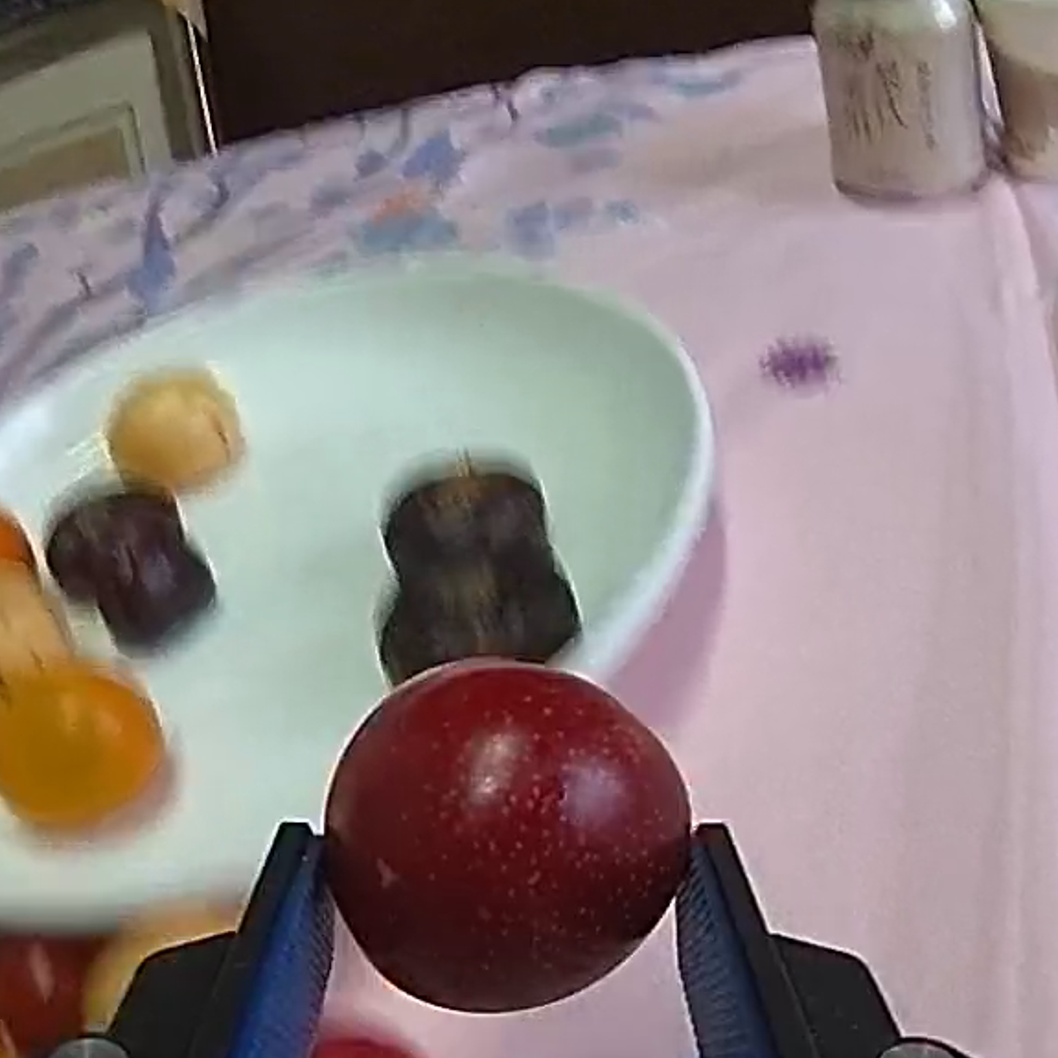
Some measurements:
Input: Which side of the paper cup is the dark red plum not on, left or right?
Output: right
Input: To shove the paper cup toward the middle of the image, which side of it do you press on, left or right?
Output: right
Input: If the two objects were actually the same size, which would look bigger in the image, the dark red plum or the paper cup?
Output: the dark red plum
